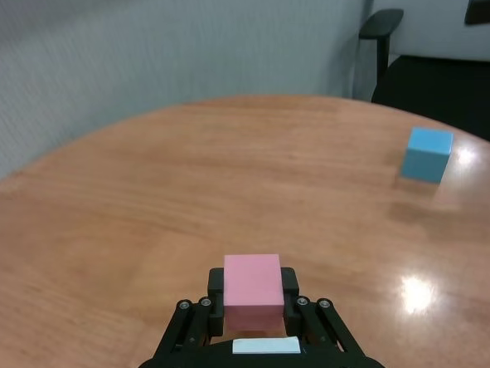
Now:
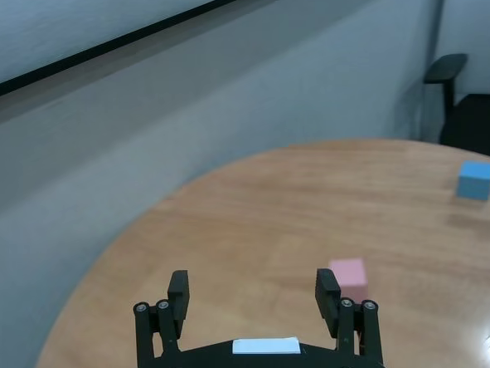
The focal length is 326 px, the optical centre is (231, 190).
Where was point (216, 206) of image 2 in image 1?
[82, 186]
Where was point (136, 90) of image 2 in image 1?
out of view
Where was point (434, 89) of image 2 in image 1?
[368, 46]
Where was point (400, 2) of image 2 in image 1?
out of view
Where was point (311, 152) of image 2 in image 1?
[221, 111]
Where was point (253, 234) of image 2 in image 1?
[123, 232]
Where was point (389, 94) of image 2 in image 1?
[323, 48]
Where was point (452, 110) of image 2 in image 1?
[384, 71]
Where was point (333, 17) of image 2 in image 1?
out of view
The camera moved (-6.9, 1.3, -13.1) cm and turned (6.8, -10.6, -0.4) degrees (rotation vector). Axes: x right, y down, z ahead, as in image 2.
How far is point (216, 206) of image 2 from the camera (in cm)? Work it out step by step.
In image 1: (82, 186)
Lens distortion: small
Without the rotation = (82, 186) rotated by (-6.8, 10.6, 0.4) degrees = (149, 223)
Shift in x = 149 - 216 = -67 px
Pixels from centre = 149 - 231 = -82 px
Depth = (focal length * move right - pixels from centre * move ahead) / shift = (326 * (-6.9) - (-82) * (-13.1)) / (-67) = (-2249.4 - 1074.2) / (-67) = -3323.6 / (-67) = 49.6 cm
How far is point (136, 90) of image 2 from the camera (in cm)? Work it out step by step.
In image 1: out of view, so can't triangulate
Depth by eye: about 47.6 cm
